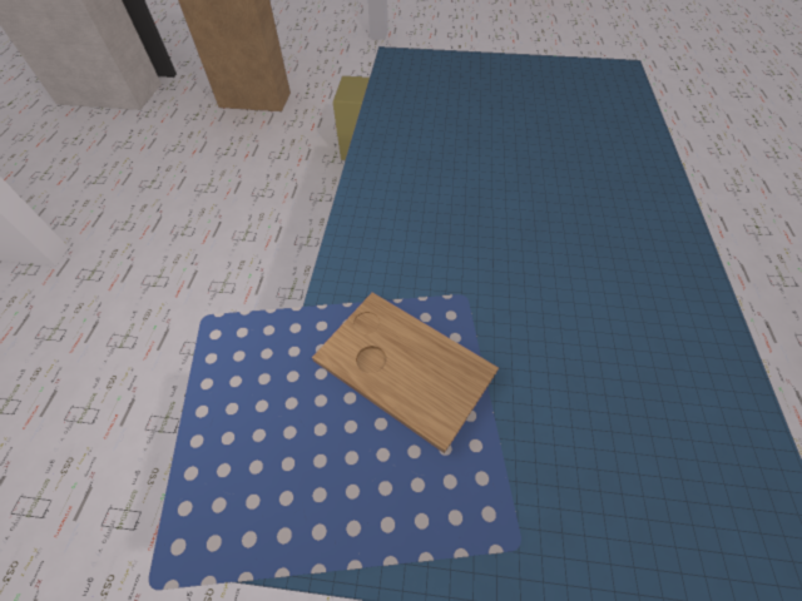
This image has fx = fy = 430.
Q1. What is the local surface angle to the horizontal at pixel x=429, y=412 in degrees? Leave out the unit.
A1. 0

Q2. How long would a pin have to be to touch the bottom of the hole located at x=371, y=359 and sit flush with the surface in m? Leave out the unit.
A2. 0.008

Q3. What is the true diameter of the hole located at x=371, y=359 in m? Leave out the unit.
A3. 0.042

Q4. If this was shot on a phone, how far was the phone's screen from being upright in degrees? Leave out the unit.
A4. 56

